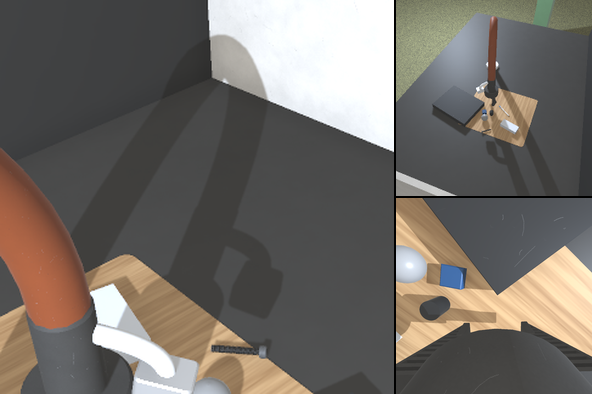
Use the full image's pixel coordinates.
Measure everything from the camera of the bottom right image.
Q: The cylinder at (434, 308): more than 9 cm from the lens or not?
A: Yes
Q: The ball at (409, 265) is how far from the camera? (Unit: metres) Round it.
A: 0.10 m
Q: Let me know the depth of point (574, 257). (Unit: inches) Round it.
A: 5 in
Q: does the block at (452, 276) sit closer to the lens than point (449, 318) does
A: Yes
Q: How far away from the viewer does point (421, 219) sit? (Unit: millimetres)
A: 121 mm
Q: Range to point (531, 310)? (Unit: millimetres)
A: 141 mm
